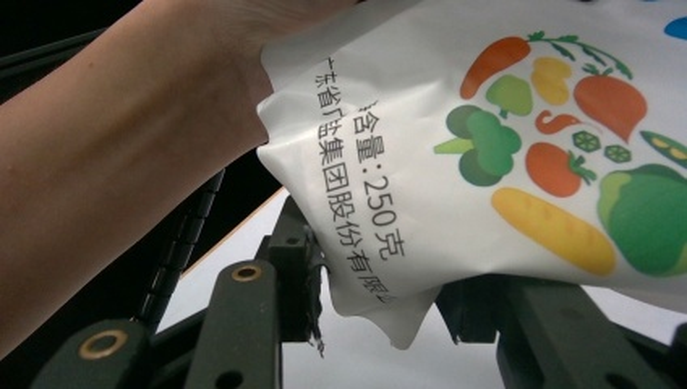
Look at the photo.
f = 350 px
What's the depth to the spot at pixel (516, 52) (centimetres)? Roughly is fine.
8 centimetres
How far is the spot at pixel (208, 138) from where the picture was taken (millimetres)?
162 millimetres
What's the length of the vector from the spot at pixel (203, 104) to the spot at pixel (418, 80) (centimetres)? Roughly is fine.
11 centimetres
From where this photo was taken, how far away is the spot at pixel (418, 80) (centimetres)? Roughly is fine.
8 centimetres
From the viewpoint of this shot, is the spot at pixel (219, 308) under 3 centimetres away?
no
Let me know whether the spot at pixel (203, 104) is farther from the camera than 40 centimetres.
no
